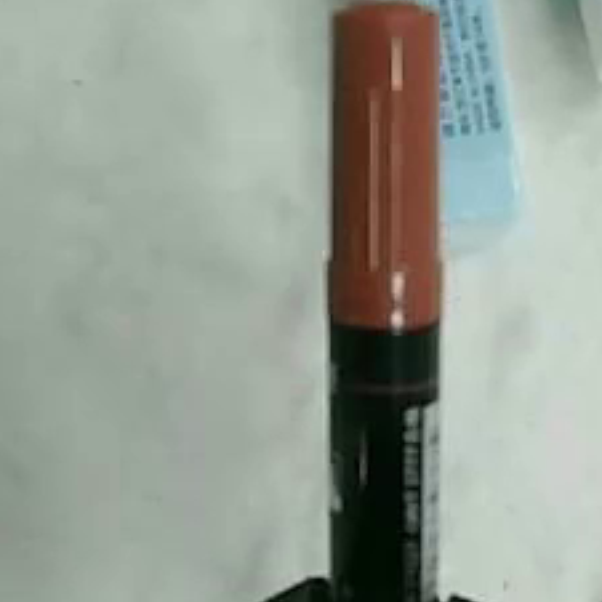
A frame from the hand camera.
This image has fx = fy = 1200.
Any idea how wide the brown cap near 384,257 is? Approximately 0.010 m.
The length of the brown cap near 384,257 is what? Maybe 0.031 m.
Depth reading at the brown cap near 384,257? It's 0.122 m away.
